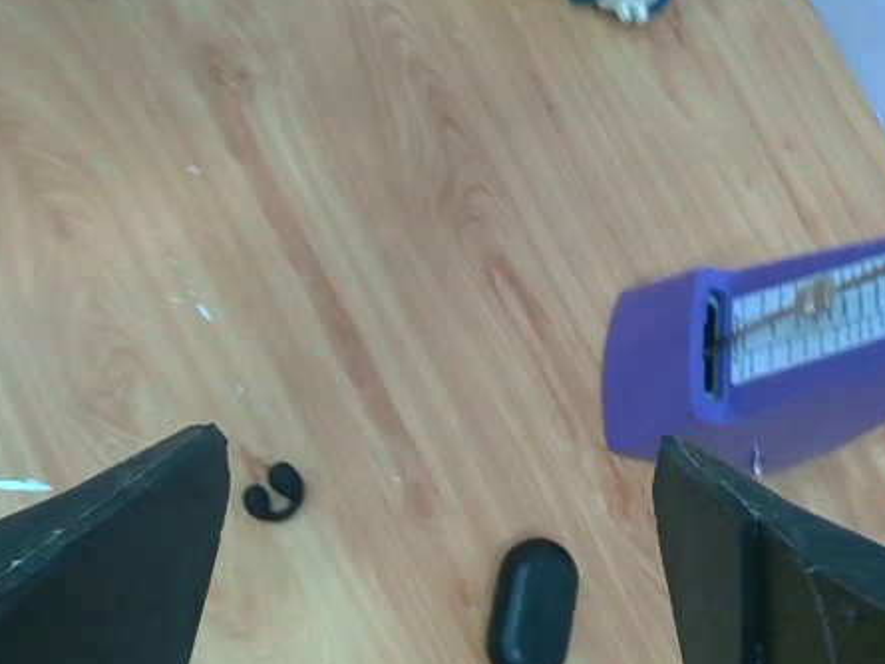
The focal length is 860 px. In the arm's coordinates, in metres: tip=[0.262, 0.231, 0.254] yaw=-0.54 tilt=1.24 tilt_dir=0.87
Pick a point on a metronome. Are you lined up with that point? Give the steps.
Metronome: pixel (768, 356)
Going straight down, the gripper lands at: (226, 562)
Gap right in the image ≈ 0.214 m
Gap up in the image ≈ 0.087 m
Image right, in the arm's axes = (cos(yaw), sin(yaw)) = (cos(-0.54), sin(-0.54)) = (0.858, -0.514)
Image up, in the arm's axes = (-sin(yaw), cos(yaw)) = (0.514, 0.858)
Move = gap right × image right + gap up × image up = 0.214 × (0.858, -0.514) + 0.087 × (0.514, 0.858) = (0.228, -0.035) m
New position = tip + move = (0.262, 0.231) + (0.228, -0.035) = (0.490, 0.196) m
Length of the move = √(0.228² + (-0.035)²) = 0.231 m
Lined up (within 0.02 m)? 0.231 ≥ 0.02, so no
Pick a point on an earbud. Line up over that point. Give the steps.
Earbud: pixel (283, 476)
Going straight down, the gripper lands at: (226, 562)
Gap right in the image ≈ 0.020 m
Gap up in the image ≈ 0.037 m
Image right, in the arm's axes = (cos(yaw), sin(yaw)) = (cos(-0.54), sin(-0.54)) = (0.858, -0.514)
Image up, in the arm's axes = (-sin(yaw), cos(yaw)) = (0.514, 0.858)
Move = gap right × image right + gap up × image up = 0.020 × (0.858, -0.514) + 0.037 × (0.514, 0.858) = (0.036, 0.021) m
New position = tip + move = (0.262, 0.231) + (0.036, 0.021) = (0.298, 0.252) m
Length of the move = √(0.036² + 0.021²) = 0.042 m
Lined up before the move (within 0.02 m)? 0.042 ≥ 0.02, so no
